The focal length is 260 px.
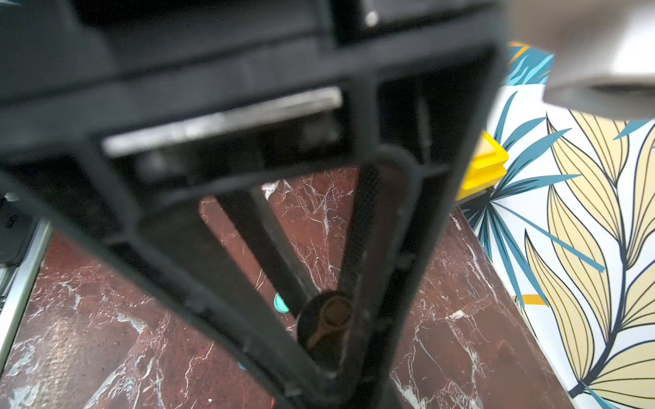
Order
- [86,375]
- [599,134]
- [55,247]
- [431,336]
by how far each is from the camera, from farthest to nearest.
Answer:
1. [599,134]
2. [431,336]
3. [55,247]
4. [86,375]

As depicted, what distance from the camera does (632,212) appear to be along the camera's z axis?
0.401 metres

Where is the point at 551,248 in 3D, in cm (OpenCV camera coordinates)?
(43.0, 7.9, 49.4)

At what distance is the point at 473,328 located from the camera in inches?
17.39

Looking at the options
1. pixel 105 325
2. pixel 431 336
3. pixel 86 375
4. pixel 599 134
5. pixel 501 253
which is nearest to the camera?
pixel 86 375

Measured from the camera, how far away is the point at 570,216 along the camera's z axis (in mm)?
469

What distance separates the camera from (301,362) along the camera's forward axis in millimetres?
60

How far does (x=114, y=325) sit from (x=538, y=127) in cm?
73.7

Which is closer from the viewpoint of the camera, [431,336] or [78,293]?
[78,293]

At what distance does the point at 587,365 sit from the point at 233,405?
1.885ft

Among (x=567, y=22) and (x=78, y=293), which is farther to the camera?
(x=78, y=293)

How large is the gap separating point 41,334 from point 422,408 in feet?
1.385

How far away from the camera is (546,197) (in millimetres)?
504

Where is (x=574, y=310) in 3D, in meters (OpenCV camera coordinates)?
(0.444, 0.178, 0.459)

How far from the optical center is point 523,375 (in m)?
0.424

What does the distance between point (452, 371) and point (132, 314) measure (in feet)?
1.383

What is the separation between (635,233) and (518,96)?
31.1cm

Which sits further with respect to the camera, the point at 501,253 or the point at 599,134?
the point at 501,253

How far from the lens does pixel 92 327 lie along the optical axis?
10.74 inches

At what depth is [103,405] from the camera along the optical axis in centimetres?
24.4

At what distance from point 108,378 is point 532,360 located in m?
0.604

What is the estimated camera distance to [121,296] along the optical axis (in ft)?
0.971

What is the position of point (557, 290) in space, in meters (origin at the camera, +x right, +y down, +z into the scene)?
(0.431, 0.151, 0.482)
